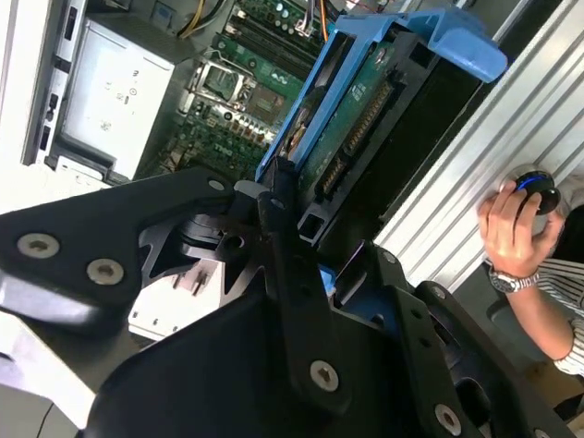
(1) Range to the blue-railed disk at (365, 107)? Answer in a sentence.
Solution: From the lens, the blue-railed disk at (365, 107) is about 122 millimeters away.
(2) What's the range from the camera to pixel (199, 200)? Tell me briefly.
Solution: Pixel (199, 200) is at a depth of 102 millimeters.
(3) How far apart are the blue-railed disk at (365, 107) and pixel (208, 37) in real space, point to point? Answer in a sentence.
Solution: The distance of the blue-railed disk at (365, 107) from pixel (208, 37) is about 399 millimeters.
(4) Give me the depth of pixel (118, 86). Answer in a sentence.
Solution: In this image, the depth of pixel (118, 86) is roughly 334 millimeters.
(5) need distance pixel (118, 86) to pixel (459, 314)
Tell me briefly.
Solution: The distance of pixel (118, 86) from pixel (459, 314) is about 342 millimeters.
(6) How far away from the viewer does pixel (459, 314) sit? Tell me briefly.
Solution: Looking through the camera, pixel (459, 314) is about 111 millimeters away.
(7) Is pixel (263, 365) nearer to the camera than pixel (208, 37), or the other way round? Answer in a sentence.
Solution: Between pixel (208, 37) and pixel (263, 365), the lens is nearest to pixel (263, 365).
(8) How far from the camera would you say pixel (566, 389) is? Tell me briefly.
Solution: The camera's distance to pixel (566, 389) comes out to 1995 millimeters.
